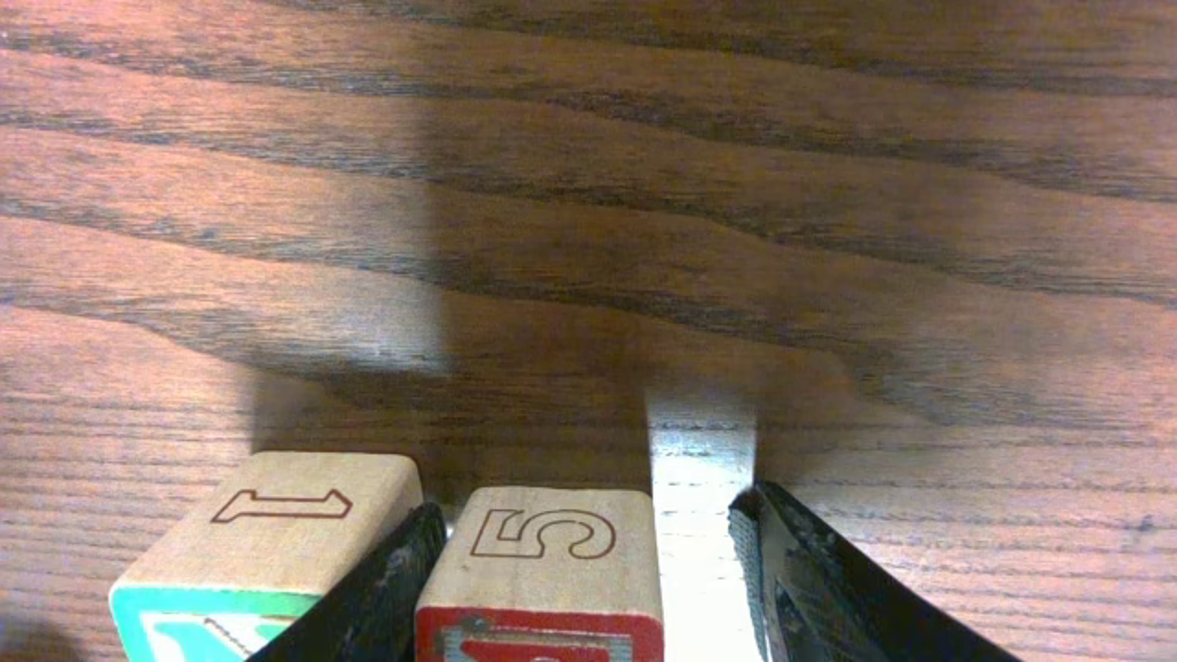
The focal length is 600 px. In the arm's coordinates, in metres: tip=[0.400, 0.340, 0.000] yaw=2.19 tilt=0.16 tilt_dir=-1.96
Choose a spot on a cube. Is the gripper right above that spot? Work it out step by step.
Cube: pixel (541, 589)
Where the gripper would land: (584, 526)
Error right in the picture ≈ -0.002 m
Error up in the picture ≈ 0.009 m (as if seen from straight overhead; perspective puts the point's pixel below the landing spot)
Picture right, in the arm's axes = (cos(yaw), sin(yaw)) = (cos(2.19), sin(2.19)) = (-0.580, 0.814)
Picture up, in the arm's axes = (-sin(yaw), cos(yaw)) = (-0.814, -0.580)
Move = error right × picture right + error up × picture up = -0.002 × (-0.580, 0.814) + 0.009 × (-0.814, -0.580) = (-0.006, -0.007) m
New position = tip + move = (0.400, 0.340) + (-0.006, -0.007) = (0.394, 0.333) m
Distance to move = √((-0.006)² + (-0.007)²) = 0.009 m
Lined up (within 0.02 m)? 0.009 < 0.02, so yes
